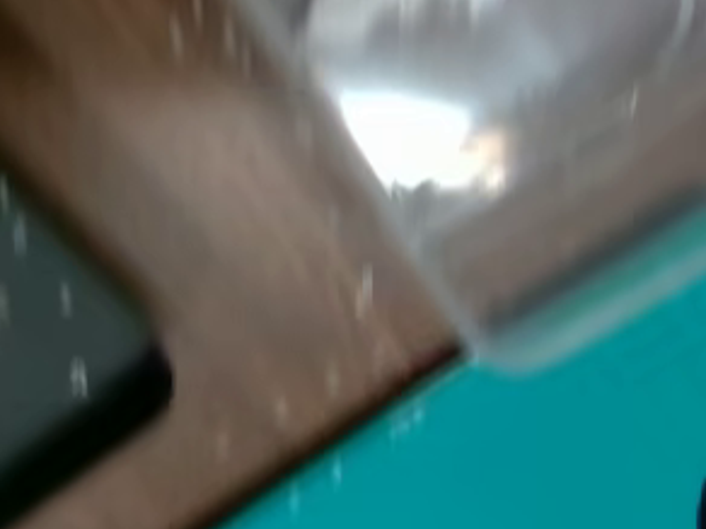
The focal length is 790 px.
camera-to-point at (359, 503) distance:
0.385m
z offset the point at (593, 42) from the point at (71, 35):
0.043m
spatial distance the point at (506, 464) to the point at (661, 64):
0.202m
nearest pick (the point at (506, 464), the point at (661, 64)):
The point at (661, 64)
